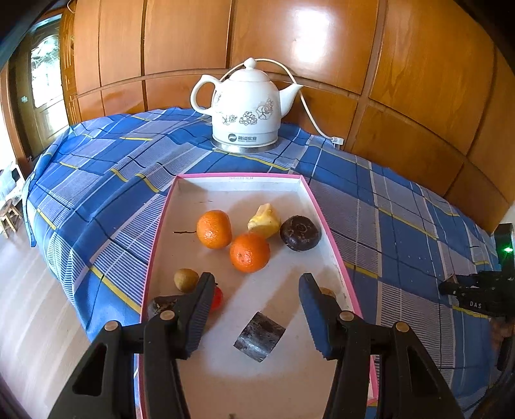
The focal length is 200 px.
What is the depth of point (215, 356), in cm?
14.1
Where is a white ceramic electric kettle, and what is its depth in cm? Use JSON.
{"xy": [247, 109], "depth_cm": 32.4}
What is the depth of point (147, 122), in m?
0.527
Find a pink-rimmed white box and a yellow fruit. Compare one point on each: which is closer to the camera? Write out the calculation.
Pink-rimmed white box: pixel (224, 383), depth ≈ 12.5 cm
Yellow fruit: pixel (265, 223), depth ≈ 21.3 cm
Compare the depths: 12.5 < 21.3
Answer: pink-rimmed white box
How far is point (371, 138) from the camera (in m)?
0.439
